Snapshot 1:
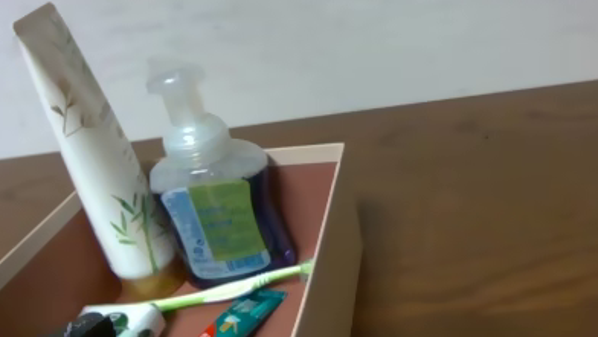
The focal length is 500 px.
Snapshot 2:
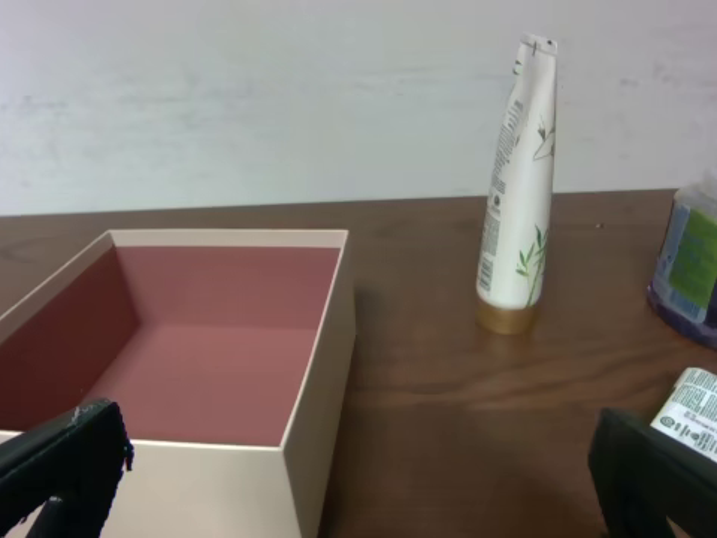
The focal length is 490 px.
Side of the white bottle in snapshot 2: right.
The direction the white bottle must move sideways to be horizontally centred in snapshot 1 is right.
